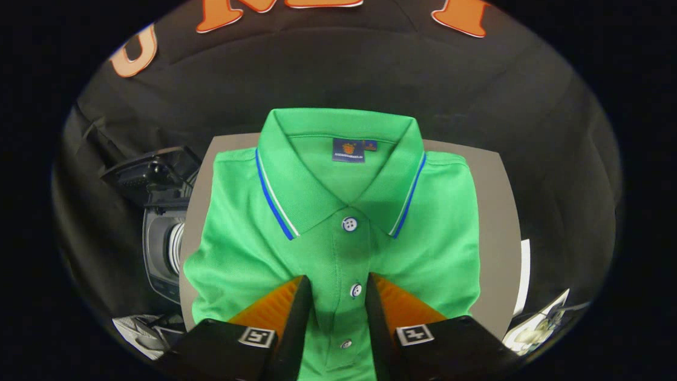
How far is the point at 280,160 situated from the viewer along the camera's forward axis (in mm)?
159

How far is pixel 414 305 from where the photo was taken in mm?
87

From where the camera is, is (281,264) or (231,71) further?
(231,71)

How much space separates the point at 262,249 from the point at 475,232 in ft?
0.64

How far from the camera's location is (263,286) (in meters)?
0.13

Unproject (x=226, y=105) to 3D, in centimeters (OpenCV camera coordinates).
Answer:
(-34.3, -30.8, 49.2)

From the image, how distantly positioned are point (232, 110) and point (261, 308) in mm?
638

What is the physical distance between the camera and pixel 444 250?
14.9cm

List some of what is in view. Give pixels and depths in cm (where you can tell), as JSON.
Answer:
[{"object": "grey table", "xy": [499, 220], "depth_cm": 19.9}, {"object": "white button", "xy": [355, 290]}, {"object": "folded polo shirt", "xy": [337, 243], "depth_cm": 13.6}, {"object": "collar", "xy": [340, 159], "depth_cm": 18.6}, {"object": "dark washing machine", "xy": [160, 220]}]

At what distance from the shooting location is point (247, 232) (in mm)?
144

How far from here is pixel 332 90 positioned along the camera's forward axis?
0.47 meters

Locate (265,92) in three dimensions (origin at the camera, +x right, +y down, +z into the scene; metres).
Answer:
(-0.202, -0.318, 0.464)

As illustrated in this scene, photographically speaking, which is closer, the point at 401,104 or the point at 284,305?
the point at 284,305

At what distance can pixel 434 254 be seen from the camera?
5.82 inches

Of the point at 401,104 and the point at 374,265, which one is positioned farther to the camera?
the point at 401,104

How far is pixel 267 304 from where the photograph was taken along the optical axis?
93mm

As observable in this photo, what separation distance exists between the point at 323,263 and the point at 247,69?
52.9 cm

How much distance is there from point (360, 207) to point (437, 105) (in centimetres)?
54.6
